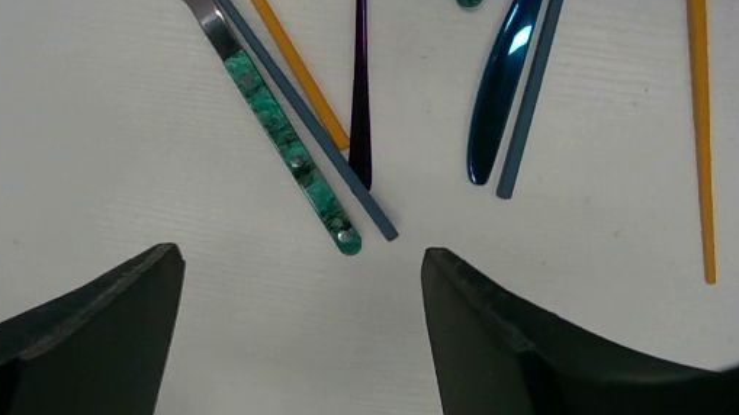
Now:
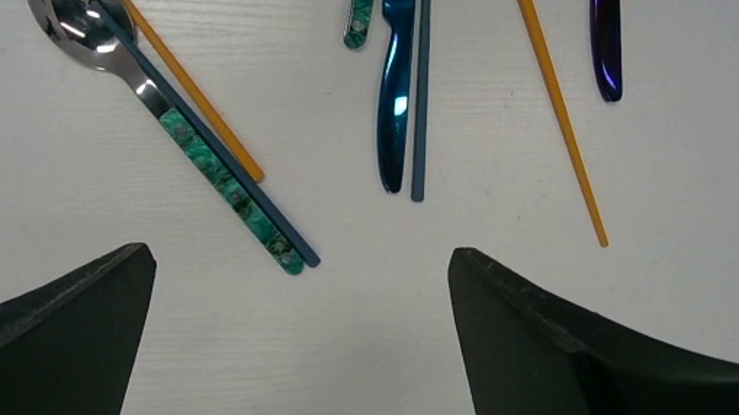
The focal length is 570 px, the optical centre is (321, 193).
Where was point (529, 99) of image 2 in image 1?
[666, 100]
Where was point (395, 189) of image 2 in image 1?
[480, 180]
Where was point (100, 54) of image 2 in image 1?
out of view
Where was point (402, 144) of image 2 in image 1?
[499, 132]
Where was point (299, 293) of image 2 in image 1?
[351, 274]
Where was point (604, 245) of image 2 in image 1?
[710, 282]
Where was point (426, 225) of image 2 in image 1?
[506, 226]
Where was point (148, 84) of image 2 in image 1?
[217, 17]
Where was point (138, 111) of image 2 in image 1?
[202, 45]
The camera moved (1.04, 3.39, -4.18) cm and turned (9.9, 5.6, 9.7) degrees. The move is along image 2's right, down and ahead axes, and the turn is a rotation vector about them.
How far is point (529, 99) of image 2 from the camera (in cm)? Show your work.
In image 1: (666, 100)
Lens distortion: small
Without the rotation = (666, 100) rotated by (-9.9, -5.6, -9.7) degrees = (577, 153)
Disparity in y = 153 - 99 = 54 px
Pixels from centre = 153 - 193 = -40 px
Depth = (focal length * move down - pixels from centre * move ahead) / disparity = (570 * 3.39 - (-40) * (-4.18)) / 54 = (1932.3 - 167.2) / 54 = 1765.1 / 54 = 32.7 cm
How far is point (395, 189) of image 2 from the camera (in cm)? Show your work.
In image 1: (480, 180)
Lens distortion: small
Without the rotation = (480, 180) rotated by (-9.9, -5.6, -9.7) degrees = (426, 256)
Disparity in y = 256 - 189 = 67 px
Pixels from centre = 256 - 193 = 63 px
Depth = (focal length * move down - pixels from centre * move ahead) / disparity = (570 * 3.39 - 63 * (-4.18)) / 67 = (1932.3 - (-263.34)) / 67 = 2195.64 / 67 = 32.8 cm
